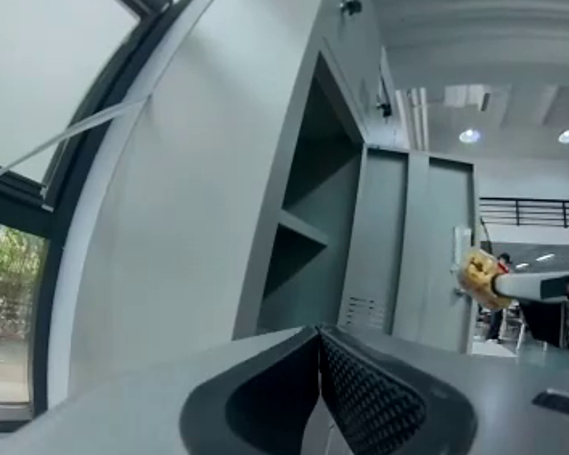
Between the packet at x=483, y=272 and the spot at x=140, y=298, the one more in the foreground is the packet at x=483, y=272.
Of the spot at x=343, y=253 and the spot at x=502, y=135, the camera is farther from the spot at x=502, y=135.
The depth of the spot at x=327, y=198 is 51 cm.
